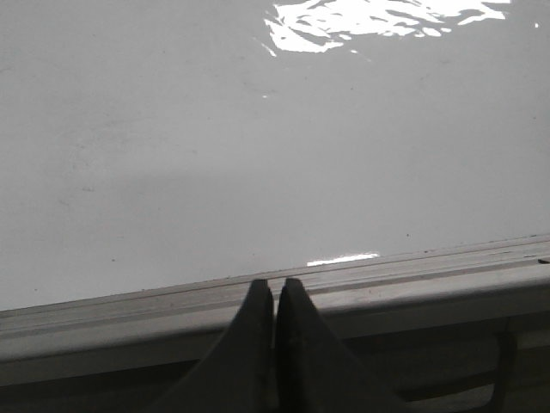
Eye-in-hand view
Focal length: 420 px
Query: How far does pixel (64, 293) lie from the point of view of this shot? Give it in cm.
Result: 19 cm
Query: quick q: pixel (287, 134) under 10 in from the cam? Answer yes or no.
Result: yes
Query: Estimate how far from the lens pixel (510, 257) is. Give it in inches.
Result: 7 in
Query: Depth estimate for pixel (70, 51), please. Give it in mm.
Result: 202 mm
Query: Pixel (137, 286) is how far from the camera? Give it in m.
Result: 0.19 m
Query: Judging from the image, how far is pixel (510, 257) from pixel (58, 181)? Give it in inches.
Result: 8 in
